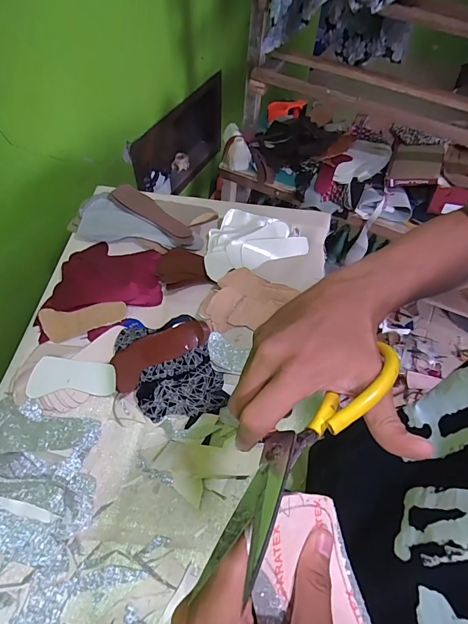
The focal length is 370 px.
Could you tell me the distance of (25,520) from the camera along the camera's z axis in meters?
0.55

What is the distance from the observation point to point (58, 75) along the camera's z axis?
3.820 feet

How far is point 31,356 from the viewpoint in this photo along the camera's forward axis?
2.301 feet

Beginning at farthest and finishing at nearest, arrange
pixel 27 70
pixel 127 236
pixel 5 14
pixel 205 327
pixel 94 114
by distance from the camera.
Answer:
pixel 94 114 > pixel 27 70 > pixel 5 14 > pixel 127 236 > pixel 205 327

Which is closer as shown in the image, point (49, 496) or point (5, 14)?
point (49, 496)

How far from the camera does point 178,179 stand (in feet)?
5.67

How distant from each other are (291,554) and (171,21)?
145.4 centimetres

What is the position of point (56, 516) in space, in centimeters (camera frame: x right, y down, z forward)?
(-26.5, 30.6, 54.9)

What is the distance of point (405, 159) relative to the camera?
1.16 metres

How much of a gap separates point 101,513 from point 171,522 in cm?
11.1

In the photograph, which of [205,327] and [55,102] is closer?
[205,327]

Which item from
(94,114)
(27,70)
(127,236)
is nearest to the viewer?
(127,236)

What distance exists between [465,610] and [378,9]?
105.6 cm

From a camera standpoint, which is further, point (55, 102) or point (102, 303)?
point (55, 102)

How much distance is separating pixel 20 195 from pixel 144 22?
2.143ft

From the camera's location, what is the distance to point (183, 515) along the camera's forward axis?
58.5 centimetres

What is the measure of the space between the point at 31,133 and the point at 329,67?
3.251ft

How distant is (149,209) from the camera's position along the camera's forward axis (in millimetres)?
893

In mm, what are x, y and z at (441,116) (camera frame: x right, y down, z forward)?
(615, -579, 1087)

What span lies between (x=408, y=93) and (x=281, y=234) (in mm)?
635

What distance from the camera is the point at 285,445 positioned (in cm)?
22.4

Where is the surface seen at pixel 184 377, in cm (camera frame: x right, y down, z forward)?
(-9.3, 12.3, 68.8)

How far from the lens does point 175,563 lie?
0.55 meters
